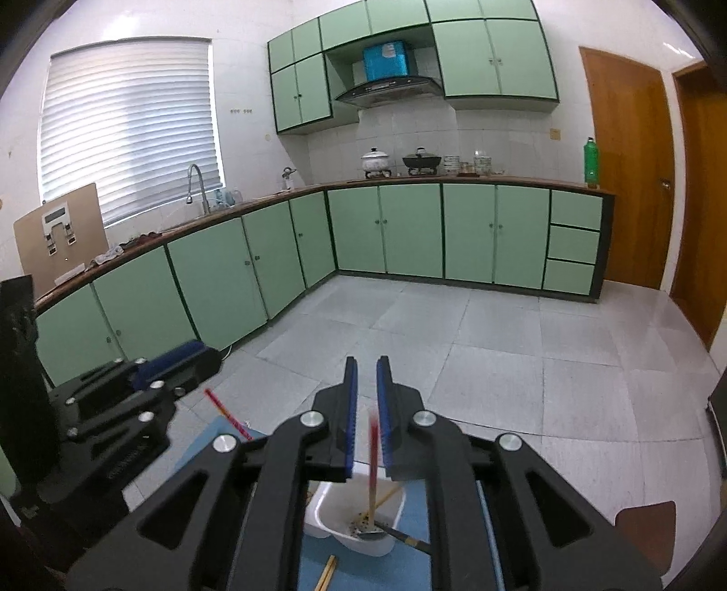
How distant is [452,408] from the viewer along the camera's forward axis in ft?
3.345

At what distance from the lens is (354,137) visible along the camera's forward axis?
2326 mm

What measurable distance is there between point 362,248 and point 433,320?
0.904 metres

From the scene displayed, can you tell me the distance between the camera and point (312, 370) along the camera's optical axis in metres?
1.346

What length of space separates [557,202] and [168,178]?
2.545 m

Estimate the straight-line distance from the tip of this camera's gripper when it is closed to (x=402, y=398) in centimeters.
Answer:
4.0

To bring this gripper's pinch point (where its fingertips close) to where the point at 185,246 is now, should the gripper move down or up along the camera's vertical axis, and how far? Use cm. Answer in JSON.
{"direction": "up", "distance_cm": 29.3}

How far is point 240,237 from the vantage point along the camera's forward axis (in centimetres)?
145.7

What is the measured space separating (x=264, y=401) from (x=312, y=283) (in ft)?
3.739

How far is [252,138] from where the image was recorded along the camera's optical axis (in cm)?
196.8

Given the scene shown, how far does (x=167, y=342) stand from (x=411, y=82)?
86.38 inches

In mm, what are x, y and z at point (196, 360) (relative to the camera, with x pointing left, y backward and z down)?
(100, -141, 38)

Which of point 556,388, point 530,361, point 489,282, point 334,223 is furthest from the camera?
point 334,223

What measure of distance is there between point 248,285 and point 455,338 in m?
1.222

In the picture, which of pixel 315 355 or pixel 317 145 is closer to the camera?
pixel 315 355

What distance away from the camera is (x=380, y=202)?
195.6 cm

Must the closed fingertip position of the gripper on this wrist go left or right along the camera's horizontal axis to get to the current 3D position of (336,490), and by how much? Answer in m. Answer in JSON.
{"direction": "left", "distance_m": 0.027}

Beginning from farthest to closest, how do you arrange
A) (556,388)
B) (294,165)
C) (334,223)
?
(294,165), (334,223), (556,388)

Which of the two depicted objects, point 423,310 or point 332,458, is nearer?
point 332,458

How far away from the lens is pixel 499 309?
161.6 cm

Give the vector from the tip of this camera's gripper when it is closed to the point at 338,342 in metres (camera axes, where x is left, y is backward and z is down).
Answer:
(0.145, -1.409, 0.217)

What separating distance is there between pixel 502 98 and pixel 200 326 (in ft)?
7.590

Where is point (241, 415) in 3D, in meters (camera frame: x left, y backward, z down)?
(0.552, -1.083, 0.530)

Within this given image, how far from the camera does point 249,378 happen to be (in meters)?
1.310

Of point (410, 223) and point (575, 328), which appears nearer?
point (575, 328)

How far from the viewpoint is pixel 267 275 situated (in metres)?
1.685

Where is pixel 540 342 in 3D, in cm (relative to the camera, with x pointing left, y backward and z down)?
(-94.6, -126.5, 24.4)
